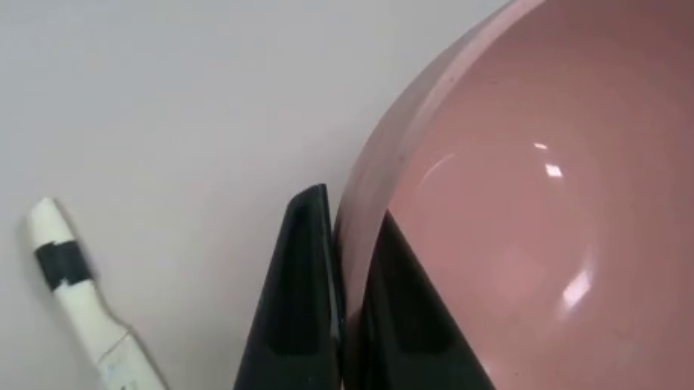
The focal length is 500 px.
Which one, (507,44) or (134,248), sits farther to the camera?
(134,248)

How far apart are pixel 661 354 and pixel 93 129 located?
33.2cm

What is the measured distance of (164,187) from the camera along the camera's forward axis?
12.55 inches

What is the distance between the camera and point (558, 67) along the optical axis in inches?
5.61

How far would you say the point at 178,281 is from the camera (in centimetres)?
28.8

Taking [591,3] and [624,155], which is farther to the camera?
[624,155]

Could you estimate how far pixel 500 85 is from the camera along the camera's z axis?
143mm

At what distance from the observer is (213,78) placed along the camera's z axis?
0.381 meters

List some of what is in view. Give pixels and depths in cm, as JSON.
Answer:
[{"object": "white utensil", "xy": [105, 354], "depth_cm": 24.5}]

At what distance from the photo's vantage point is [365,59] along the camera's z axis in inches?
17.07

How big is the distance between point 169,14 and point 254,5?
74 millimetres

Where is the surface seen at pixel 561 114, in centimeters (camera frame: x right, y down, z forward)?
(6.3, -2.3, 15.5)

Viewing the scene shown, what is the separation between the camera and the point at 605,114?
6.11 inches

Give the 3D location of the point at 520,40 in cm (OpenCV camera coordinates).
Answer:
(4.3, -3.9, 13.2)

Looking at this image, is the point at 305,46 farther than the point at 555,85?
Yes

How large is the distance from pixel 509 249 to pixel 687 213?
0.054 m

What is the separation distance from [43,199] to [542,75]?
274mm

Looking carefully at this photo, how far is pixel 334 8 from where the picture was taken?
462 millimetres
